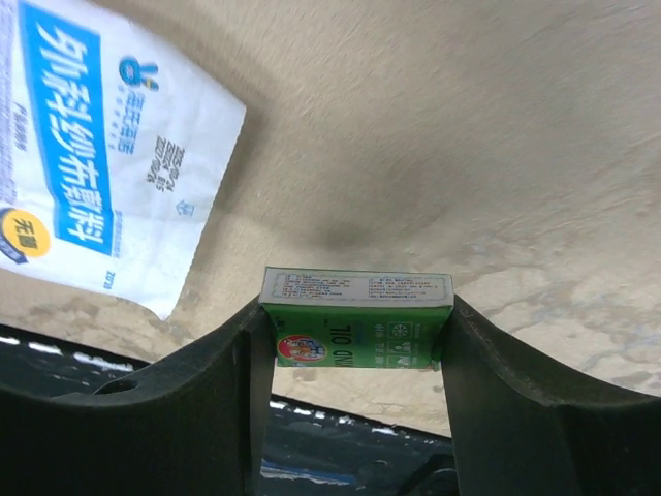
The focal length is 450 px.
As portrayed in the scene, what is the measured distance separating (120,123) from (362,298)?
3.17 inches

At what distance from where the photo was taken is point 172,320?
203mm

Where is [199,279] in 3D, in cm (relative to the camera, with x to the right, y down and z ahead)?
(-5.3, 1.3, 18.7)

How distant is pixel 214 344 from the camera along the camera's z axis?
0.326ft

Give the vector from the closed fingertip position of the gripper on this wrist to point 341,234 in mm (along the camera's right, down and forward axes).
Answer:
(-5, -23, 24)

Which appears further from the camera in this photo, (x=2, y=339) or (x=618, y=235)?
(x=2, y=339)

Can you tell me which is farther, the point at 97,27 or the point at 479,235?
the point at 479,235

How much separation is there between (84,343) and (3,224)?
0.283 ft

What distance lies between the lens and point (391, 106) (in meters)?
0.141

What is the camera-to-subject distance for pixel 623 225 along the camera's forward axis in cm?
17.1

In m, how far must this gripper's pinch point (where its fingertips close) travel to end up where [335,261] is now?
0.036

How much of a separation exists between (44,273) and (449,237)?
0.471ft

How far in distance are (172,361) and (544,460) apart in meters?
0.070

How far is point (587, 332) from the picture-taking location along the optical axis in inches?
8.34

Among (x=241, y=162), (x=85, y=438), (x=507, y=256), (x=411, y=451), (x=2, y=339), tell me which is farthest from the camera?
(x=411, y=451)

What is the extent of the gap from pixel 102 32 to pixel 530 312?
192 mm

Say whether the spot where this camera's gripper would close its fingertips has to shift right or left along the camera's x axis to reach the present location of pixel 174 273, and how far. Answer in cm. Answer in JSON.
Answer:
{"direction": "left", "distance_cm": 6.3}

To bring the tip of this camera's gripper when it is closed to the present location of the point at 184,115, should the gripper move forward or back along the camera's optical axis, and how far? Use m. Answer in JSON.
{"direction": "back", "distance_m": 0.027}

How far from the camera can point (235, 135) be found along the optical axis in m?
0.127

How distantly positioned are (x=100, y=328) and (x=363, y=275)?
0.134 meters

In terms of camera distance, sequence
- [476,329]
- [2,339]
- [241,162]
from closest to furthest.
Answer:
1. [476,329]
2. [241,162]
3. [2,339]

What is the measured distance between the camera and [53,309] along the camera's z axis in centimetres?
19.8

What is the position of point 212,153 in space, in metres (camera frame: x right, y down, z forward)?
(-0.033, -0.027, 0.129)

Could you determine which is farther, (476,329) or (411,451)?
(411,451)

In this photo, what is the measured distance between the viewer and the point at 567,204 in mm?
164

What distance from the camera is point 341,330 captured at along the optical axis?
133 millimetres

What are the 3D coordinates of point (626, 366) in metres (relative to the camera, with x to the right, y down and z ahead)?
(0.162, 0.065, 0.231)
